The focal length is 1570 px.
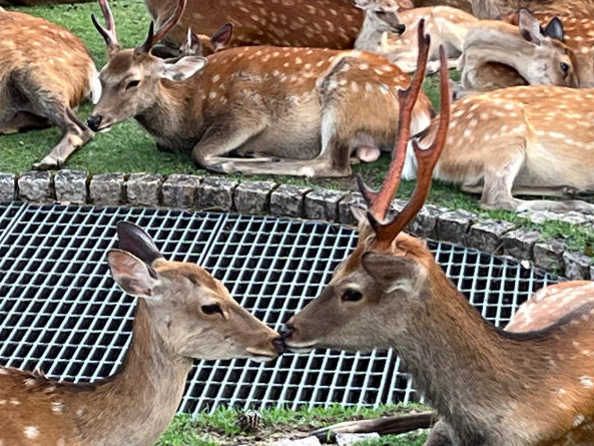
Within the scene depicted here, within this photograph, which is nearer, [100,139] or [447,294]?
[447,294]

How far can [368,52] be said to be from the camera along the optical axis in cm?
762

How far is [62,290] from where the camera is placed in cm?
624

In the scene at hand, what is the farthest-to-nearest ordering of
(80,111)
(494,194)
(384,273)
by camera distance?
1. (80,111)
2. (494,194)
3. (384,273)

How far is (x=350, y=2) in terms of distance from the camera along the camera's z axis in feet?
27.9

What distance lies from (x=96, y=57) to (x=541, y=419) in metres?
5.11

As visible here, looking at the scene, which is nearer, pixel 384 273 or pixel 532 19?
pixel 384 273

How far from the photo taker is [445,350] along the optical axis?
14.3ft

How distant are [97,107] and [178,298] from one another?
9.77 ft

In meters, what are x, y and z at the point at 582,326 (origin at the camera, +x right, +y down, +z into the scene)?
(0.83, 0.30, 4.58)

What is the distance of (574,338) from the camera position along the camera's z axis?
4.53 m

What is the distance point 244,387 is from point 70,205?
177cm

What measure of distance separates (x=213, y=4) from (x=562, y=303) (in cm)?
416

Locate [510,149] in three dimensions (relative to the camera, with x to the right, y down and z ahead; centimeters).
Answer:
(91, -31, 672)

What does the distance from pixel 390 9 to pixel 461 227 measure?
2.02m

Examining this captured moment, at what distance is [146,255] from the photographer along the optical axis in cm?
448

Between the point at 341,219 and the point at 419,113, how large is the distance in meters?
0.74

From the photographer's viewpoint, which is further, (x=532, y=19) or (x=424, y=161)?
(x=532, y=19)

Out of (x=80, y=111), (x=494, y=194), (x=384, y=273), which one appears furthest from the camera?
(x=80, y=111)

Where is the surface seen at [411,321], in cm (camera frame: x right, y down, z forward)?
(32, 27, 436)

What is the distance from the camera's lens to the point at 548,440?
435 cm

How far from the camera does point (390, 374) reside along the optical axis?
559 centimetres

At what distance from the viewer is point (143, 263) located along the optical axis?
14.2 ft
